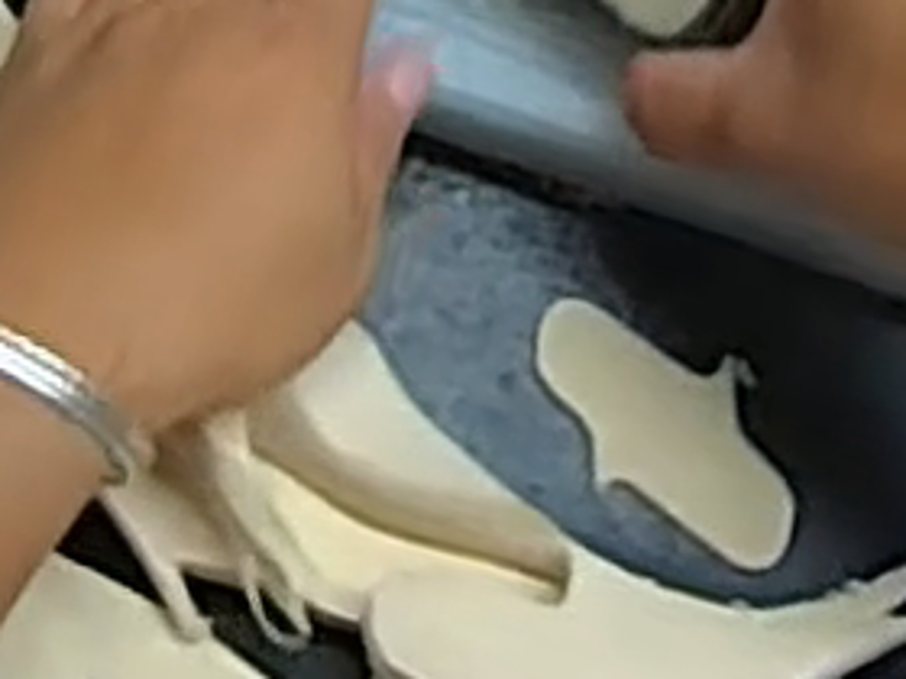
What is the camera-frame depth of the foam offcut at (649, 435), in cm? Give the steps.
Edge pixels: (534, 344), (795, 501)
Real size parallel to the image plane ≈ 7.0 cm
Apparent size = sqrt((795 - 534)^2 + (501 - 344)^2) = 305 px
Focal length ≈ 2180 px
Distance from the camera = focal length * real size / apparent size = 2180 * 7.0 / 305 = 50.0 cm
